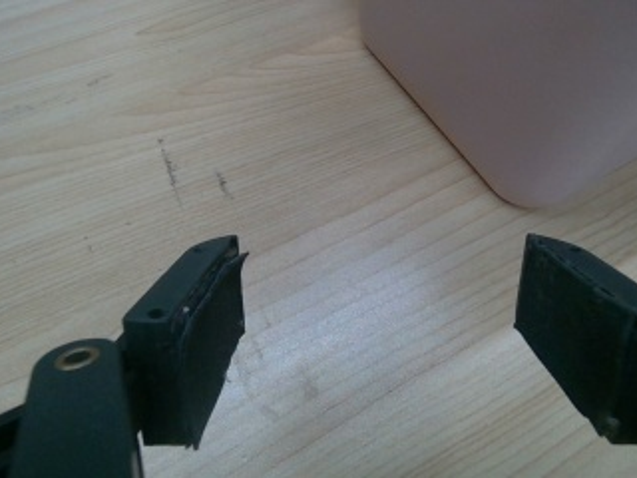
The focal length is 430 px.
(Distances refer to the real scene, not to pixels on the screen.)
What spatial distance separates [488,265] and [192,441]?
14.2 cm

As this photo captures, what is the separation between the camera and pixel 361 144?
8.24 inches

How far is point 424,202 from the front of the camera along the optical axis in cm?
19.4

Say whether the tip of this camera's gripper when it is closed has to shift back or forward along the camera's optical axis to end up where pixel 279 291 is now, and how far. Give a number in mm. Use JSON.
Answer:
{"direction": "forward", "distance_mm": 66}

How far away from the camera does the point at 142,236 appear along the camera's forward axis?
0.635 feet

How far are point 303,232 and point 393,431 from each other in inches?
3.44

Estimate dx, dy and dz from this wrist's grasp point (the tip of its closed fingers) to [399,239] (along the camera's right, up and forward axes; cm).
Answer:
(2.1, 0.7, 7.4)

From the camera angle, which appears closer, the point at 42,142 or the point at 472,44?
the point at 472,44

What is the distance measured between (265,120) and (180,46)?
7.4 cm

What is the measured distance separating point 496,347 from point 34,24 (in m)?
0.30

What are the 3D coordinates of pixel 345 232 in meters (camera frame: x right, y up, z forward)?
(0.012, 0.003, 0.189)

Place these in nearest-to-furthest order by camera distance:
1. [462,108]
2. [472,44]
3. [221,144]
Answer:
1. [472,44]
2. [462,108]
3. [221,144]

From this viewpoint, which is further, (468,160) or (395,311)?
(468,160)

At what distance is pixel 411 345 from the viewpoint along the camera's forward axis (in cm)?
16.7

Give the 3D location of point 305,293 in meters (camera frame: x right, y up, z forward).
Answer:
(-0.005, -0.023, 0.179)

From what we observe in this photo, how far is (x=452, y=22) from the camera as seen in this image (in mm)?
169

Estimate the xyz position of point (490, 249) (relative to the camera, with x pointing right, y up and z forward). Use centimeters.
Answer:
(7.4, -0.5, 18.3)

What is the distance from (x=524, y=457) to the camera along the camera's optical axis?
0.15 metres

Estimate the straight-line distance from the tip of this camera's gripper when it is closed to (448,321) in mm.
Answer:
73

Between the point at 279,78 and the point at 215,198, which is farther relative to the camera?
the point at 279,78

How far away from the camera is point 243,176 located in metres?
0.20

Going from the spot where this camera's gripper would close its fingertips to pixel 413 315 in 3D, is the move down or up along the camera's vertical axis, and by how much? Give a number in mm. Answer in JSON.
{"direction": "down", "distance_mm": 23}

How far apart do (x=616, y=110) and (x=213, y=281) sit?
0.13m

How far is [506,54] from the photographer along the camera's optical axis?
153 mm

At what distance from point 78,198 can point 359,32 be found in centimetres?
17.0

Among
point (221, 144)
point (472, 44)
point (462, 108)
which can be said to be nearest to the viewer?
point (472, 44)

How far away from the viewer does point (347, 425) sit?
15.7 cm
